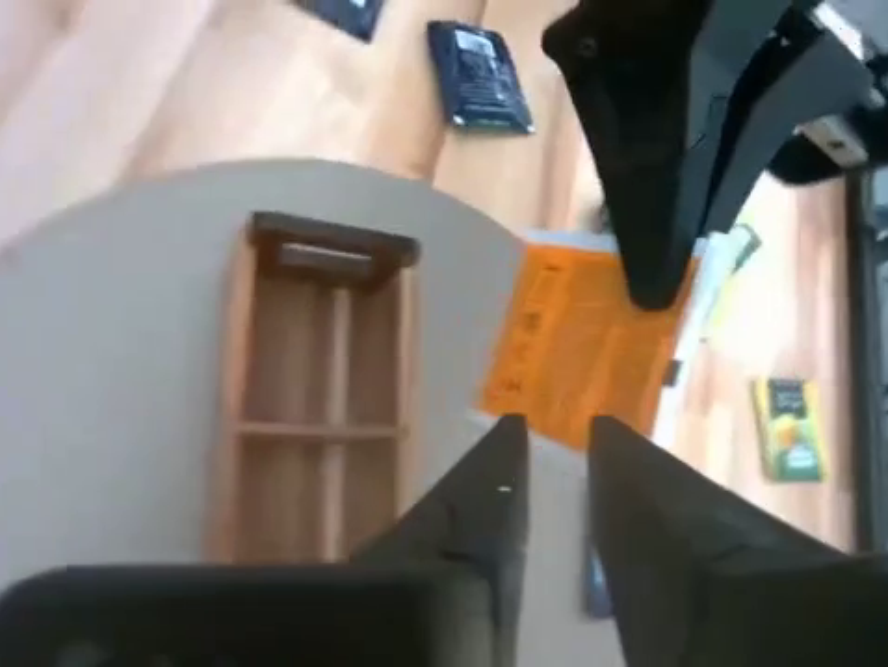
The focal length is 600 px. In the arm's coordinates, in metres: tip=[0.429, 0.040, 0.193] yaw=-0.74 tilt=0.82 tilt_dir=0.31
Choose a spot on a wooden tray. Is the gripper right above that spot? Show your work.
Wooden tray: at (320, 300)
Where the gripper would land: (330, 502)
Gap right in the image: about -0.016 m
Gap up in the image: about 0.094 m
Image right, in the arm's axes = (cos(yaw), sin(yaw)) = (cos(-0.74), sin(-0.74)) = (0.738, -0.674)
Image up, in the arm's axes = (-sin(yaw), cos(yaw)) = (0.674, 0.738)
Move = gap right * image right + gap up * image up = -0.016 * (0.738, -0.674) + 0.094 * (0.674, 0.738) = (0.052, 0.080) m
New position = tip + move = (0.429, 0.040) + (0.052, 0.080) = (0.481, 0.120) m
Length of the move = sqrt(0.052^2 + 0.080^2) = 0.095 m
Lined up (within 0.02 m)? 0.095 >= 0.02, so no
